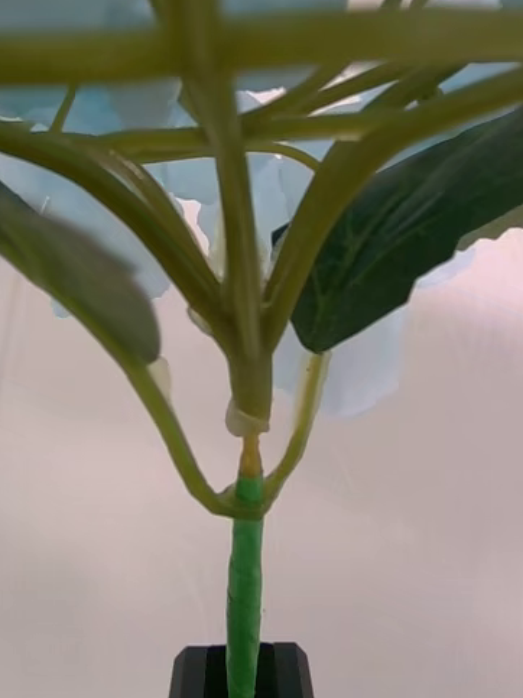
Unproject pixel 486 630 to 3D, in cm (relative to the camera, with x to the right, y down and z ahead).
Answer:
(8.0, 10.1, 20.1)

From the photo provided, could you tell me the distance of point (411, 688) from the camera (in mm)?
205

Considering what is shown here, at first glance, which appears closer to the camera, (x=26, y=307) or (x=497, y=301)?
(x=497, y=301)

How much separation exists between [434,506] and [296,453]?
0.171ft

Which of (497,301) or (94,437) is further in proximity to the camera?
(94,437)

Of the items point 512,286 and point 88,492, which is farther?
point 88,492

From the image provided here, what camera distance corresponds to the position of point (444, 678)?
0.203 metres

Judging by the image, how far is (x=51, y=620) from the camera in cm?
22.5

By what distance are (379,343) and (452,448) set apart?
0.148 ft

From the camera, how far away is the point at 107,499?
8.66 inches

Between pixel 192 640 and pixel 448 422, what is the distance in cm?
12.9

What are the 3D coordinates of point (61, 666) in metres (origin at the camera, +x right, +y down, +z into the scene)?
(-0.083, 0.133, 0.225)

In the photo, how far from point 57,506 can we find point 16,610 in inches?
1.98

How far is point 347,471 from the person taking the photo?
20.7 centimetres

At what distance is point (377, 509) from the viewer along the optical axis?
206 mm

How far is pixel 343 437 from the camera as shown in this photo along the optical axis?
0.679 ft

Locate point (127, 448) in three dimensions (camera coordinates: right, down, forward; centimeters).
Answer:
(-5.2, 3.9, 21.8)

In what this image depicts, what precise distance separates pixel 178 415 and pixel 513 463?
0.396ft

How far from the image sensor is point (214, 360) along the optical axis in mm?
212

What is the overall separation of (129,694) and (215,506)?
0.089 meters

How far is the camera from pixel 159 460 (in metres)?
0.217
